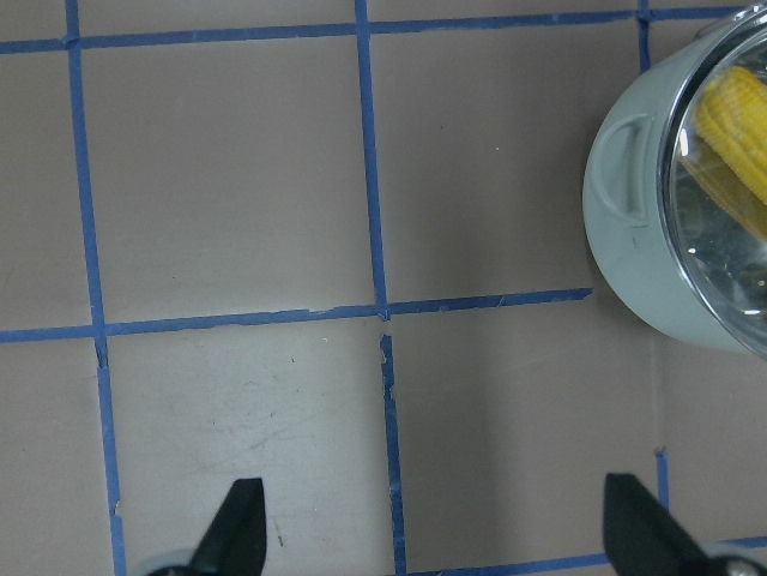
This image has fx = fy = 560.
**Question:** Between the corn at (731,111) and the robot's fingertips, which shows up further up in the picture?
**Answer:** the corn at (731,111)

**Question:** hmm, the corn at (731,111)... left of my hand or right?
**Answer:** right

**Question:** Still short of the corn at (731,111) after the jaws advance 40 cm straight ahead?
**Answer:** nope

